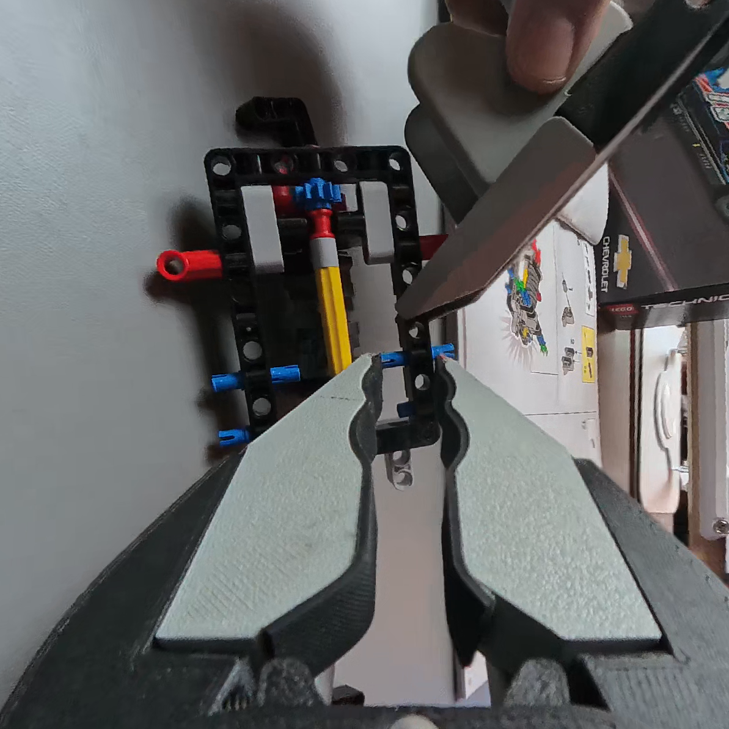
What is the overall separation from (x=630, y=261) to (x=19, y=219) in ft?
1.216

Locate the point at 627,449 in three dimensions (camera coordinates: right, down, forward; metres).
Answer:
(0.242, 0.079, 0.424)

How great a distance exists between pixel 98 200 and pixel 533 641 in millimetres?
137

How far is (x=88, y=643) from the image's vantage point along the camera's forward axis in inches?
2.49

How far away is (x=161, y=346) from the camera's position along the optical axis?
0.140m

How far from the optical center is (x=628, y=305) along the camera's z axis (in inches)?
14.15

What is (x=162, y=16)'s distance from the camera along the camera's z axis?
151 millimetres

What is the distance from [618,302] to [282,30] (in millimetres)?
293

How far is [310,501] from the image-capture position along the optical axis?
0.276 feet

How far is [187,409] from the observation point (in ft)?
0.470

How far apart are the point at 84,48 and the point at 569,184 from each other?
0.409 ft

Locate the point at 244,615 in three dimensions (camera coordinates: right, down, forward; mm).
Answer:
(-16, 34, 65)

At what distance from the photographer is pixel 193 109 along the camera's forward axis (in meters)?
0.154

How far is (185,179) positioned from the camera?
0.493 ft

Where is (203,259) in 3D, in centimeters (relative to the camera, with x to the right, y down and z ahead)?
(-4.1, -2.6, 13.5)

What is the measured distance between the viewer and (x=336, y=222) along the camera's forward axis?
141 mm
